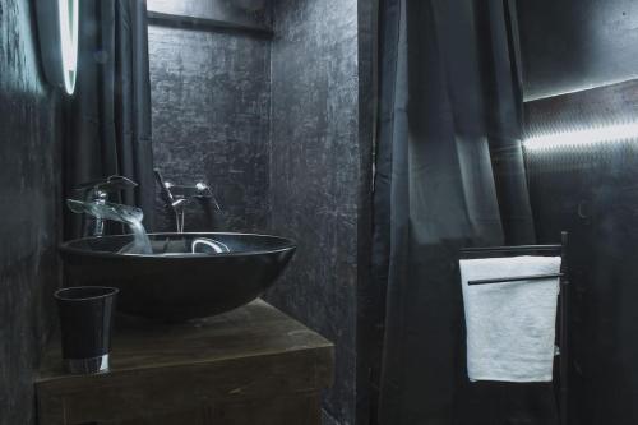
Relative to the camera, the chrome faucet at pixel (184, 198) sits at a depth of 244.7 centimeters.
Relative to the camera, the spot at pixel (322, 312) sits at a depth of 232.4 centimeters.
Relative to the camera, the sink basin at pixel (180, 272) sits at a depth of 120.2 centimeters.
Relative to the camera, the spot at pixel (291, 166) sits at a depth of 251.1 centimeters.
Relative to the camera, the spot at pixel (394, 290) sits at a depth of 194.7 centimeters.
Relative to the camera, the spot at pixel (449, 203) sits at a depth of 201.4 centimeters.
